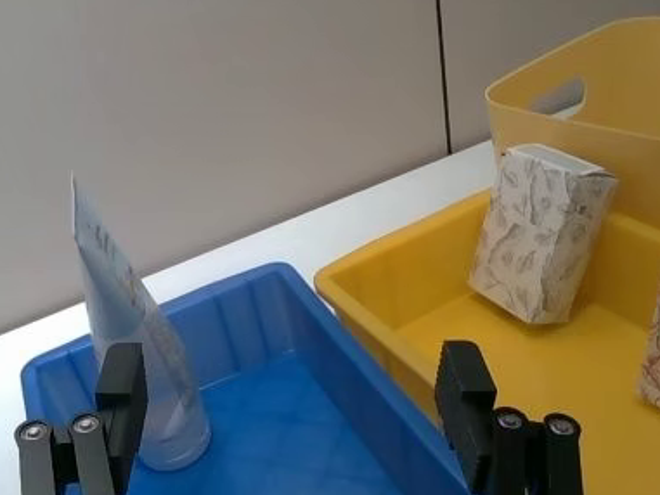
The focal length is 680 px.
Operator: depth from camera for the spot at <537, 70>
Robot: The spot at <537, 70> sits 49.8 centimetres from the camera.
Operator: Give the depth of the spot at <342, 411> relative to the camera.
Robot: The camera sees the spot at <342, 411> at a depth of 37.6 centimetres.
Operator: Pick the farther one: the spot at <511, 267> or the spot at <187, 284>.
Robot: From the camera's viewpoint, the farther of the spot at <511, 267> and the spot at <187, 284> is the spot at <187, 284>.
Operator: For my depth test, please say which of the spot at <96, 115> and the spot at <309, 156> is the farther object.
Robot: Comparing how far the spot at <96, 115> and the spot at <309, 156> are from the camera, the farther is the spot at <309, 156>.
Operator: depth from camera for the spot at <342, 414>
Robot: The spot at <342, 414> lies at roughly 37.7 centimetres from the camera.
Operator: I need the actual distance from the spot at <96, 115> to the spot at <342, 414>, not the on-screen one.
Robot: A string stretched from the spot at <96, 115> to the spot at <342, 414> would measure 27.1 centimetres.
